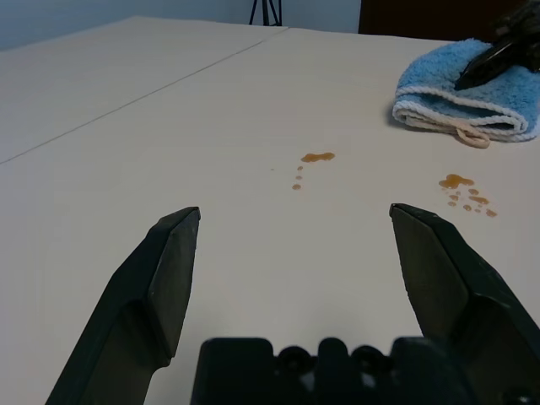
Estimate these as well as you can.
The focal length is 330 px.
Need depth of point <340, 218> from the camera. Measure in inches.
Point <340, 218> sits about 10.8 inches away.
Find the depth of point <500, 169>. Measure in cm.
Depth: 32.4 centimetres.
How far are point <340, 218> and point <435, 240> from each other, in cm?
That's roughly 18.3 centimetres.
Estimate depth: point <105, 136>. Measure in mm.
Depth: 406 millimetres.
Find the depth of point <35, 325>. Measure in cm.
Roughly 20.3 centimetres from the viewpoint.
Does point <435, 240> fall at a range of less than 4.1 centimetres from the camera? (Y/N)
N
